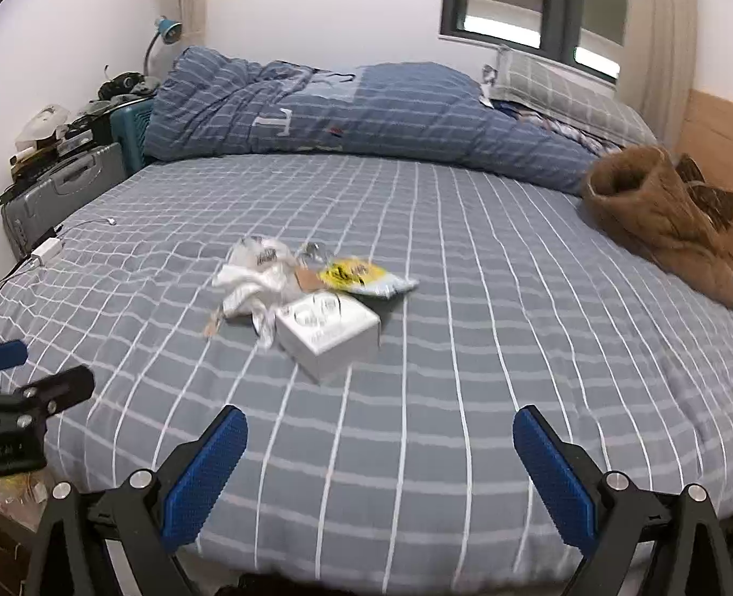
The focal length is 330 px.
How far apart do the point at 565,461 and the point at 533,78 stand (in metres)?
1.123

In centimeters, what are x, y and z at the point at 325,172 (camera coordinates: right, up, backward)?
(-10.4, 31.2, -78.2)

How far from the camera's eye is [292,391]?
0.266 m

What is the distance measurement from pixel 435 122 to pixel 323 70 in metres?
0.550

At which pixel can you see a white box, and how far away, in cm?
[327,333], 27.5 cm

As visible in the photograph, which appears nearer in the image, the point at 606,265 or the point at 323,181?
the point at 606,265

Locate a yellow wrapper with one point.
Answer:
[358,278]

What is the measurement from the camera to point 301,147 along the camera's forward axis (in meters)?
0.919

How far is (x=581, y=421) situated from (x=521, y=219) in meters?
0.487

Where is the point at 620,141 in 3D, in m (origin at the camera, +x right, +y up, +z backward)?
(0.808, 0.529, -0.747)

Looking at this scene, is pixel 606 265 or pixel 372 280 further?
pixel 606 265

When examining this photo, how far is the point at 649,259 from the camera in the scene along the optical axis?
20.39 inches

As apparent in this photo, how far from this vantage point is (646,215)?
491mm

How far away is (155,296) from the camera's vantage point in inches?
13.93

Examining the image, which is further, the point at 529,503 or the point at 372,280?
the point at 372,280

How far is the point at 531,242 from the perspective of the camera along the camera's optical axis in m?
0.527

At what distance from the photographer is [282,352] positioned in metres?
0.308

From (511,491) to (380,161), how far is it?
88.1 centimetres

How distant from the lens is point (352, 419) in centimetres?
24.5
